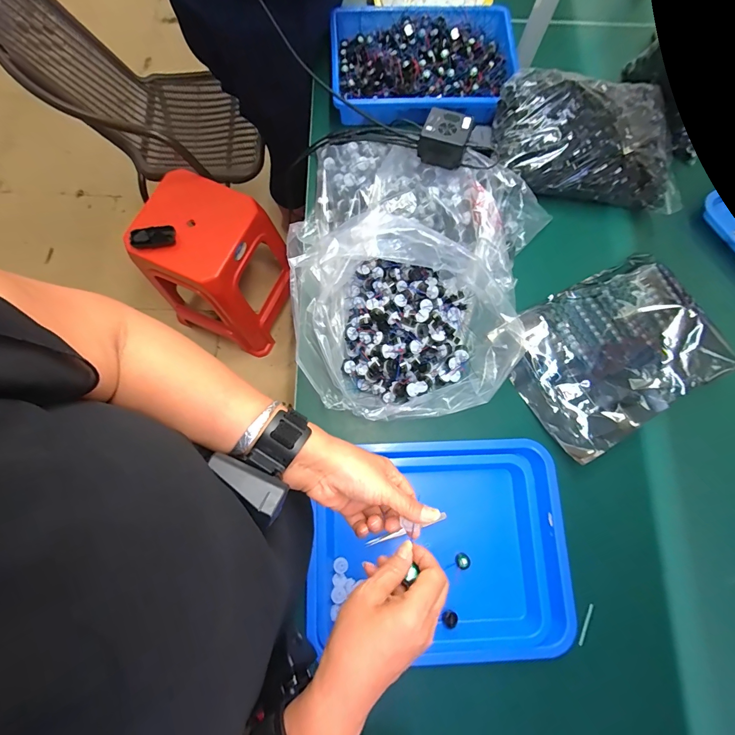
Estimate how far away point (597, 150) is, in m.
0.62
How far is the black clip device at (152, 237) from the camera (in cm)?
95.4
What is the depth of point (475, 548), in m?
0.51
